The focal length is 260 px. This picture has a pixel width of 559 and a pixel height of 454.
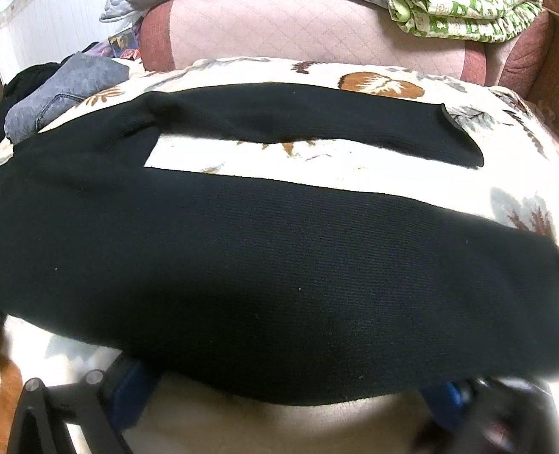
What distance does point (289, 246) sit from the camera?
11.5 cm

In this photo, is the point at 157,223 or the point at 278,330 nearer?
the point at 278,330

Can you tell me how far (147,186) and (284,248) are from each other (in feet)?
0.306

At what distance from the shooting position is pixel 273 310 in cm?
9.7

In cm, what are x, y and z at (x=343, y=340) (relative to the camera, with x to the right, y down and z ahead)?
(2.4, 4.2, 8.8)

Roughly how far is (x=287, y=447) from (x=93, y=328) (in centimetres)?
9.7

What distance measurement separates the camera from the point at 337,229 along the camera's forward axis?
0.121 m

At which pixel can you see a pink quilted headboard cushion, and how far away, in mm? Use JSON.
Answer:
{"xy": [301, 23], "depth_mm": 385}

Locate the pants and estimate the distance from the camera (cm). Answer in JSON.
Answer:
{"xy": [258, 273], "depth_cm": 10.7}

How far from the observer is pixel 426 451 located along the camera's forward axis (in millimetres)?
61

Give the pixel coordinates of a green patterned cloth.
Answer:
[462,1]

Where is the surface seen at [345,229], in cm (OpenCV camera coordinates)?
(3.1, 0.1, 12.1)

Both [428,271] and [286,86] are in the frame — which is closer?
[428,271]

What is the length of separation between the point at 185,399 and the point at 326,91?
269 millimetres

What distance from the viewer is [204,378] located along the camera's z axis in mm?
85

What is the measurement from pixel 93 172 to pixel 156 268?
108mm

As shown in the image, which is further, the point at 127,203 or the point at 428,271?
the point at 127,203

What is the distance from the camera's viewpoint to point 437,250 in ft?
0.369

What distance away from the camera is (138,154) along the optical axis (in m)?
0.181

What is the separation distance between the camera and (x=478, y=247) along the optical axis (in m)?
0.111
